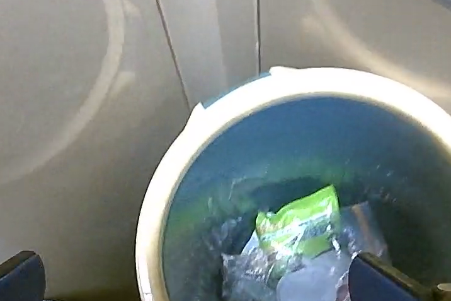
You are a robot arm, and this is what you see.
depth from camera for the round cream-rimmed trash bin
No need to be exact. Answer in a sentence.
That's 44 centimetres.
depth from camera for the green packet
No need to be exact. Answer in a sentence.
That's 54 centimetres.
I'd like the real length of the green packet, please. No need to be exact. Tell me briefly.
Estimated 10 centimetres.
will need to grip the green packet, how wide is it
No need to be exact. Tell me briefly.
Roughly 7 centimetres.
